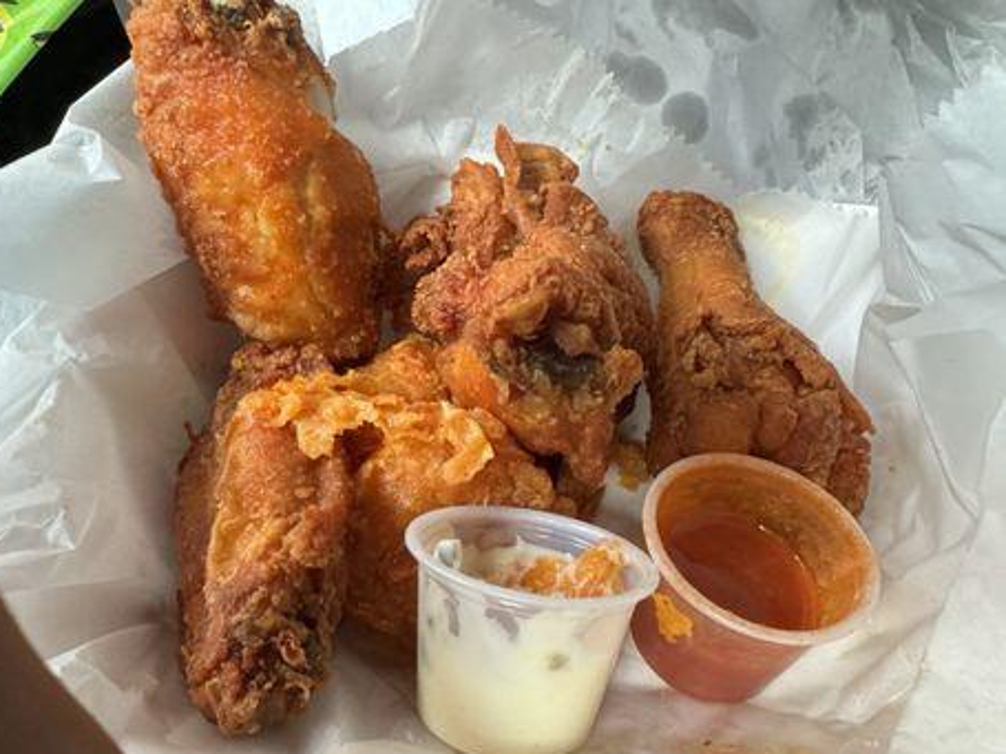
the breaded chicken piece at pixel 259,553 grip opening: 32 millimeters
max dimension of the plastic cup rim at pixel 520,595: 48 millimeters
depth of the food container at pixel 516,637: 359 millimeters
